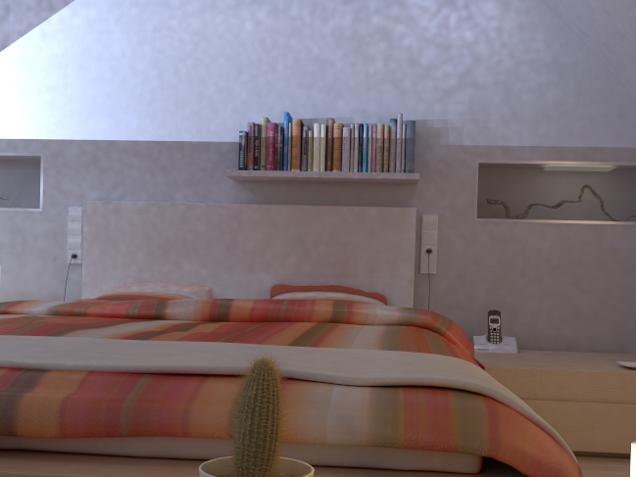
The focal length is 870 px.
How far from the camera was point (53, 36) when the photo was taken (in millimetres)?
4473

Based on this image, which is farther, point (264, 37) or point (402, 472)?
point (264, 37)

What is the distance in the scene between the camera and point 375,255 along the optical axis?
4205mm

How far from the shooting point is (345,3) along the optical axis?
437 cm

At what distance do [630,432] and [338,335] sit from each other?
1410mm

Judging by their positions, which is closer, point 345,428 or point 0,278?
point 345,428

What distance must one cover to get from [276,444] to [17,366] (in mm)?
709

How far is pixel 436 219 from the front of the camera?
427 centimetres

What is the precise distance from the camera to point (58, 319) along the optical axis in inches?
113

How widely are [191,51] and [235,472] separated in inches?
140

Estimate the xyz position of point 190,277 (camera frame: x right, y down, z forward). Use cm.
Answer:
(-63, 19, 427)

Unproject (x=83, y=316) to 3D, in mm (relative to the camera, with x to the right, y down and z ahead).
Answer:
(-881, 295, 3236)

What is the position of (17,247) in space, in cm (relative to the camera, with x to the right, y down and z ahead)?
(-155, 5, 445)

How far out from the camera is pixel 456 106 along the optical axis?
4.31m

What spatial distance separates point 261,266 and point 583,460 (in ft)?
5.81

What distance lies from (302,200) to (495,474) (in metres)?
3.02

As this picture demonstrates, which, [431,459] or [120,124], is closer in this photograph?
[431,459]

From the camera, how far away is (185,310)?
3222 millimetres

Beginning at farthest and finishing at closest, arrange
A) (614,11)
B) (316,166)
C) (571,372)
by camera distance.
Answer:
(316,166) > (614,11) > (571,372)

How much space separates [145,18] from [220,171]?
87cm

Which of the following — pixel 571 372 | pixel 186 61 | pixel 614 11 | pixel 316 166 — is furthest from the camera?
pixel 186 61

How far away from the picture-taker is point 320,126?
4.17 m

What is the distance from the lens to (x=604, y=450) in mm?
3270
